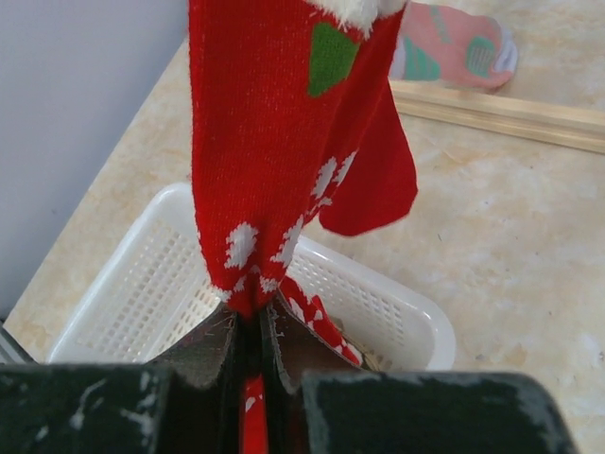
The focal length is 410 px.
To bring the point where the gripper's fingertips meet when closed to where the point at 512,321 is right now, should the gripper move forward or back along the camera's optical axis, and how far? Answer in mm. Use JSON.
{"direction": "forward", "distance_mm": 220}

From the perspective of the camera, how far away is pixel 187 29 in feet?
2.676

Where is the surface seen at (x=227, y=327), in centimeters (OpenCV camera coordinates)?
(-1.8, 2.4, 9.5)

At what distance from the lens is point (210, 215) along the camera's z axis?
0.091 meters

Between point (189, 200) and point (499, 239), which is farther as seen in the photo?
point (189, 200)

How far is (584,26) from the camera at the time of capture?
465mm

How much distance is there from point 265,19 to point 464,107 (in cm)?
41.4

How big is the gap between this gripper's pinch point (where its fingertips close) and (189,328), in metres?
0.371

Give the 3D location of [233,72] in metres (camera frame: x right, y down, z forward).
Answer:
(-0.013, -0.030, 0.077)

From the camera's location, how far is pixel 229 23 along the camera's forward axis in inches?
2.84

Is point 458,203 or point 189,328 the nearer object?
point 458,203

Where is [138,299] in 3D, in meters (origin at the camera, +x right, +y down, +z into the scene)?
(-0.193, 0.085, 0.464)

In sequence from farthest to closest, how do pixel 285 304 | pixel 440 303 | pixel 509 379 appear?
pixel 440 303, pixel 285 304, pixel 509 379

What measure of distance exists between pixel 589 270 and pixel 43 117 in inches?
30.05

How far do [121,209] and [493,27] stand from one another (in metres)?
0.564

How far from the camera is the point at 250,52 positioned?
0.252 ft

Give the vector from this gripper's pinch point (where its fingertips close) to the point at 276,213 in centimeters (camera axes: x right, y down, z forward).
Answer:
(1.1, -2.5, -5.3)

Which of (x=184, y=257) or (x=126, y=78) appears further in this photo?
(x=126, y=78)

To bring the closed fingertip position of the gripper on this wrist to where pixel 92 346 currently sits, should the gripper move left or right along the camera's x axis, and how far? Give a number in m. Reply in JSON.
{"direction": "left", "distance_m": 0.221}

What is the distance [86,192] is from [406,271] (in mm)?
617

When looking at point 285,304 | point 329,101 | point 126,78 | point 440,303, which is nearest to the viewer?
point 329,101

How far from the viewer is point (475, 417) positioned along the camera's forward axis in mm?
32

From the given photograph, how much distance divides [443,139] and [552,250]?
6.36 inches

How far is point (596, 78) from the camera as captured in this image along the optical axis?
436 millimetres

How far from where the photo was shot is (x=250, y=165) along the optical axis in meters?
0.087

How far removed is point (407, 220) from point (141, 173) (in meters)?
0.436

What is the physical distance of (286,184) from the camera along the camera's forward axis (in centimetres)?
9.3
